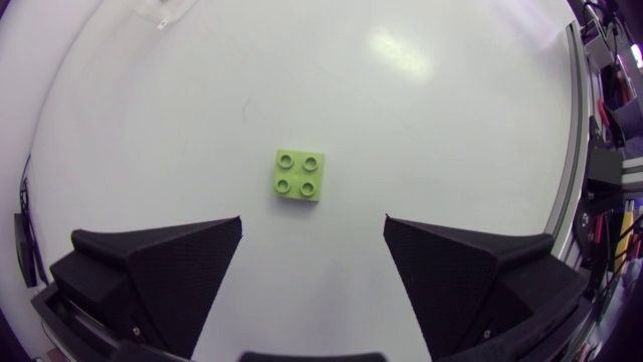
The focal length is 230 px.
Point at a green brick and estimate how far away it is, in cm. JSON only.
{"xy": [297, 165], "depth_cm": 14.8}
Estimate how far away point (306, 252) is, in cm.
16.0
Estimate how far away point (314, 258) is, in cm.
15.9
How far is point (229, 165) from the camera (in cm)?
17.2
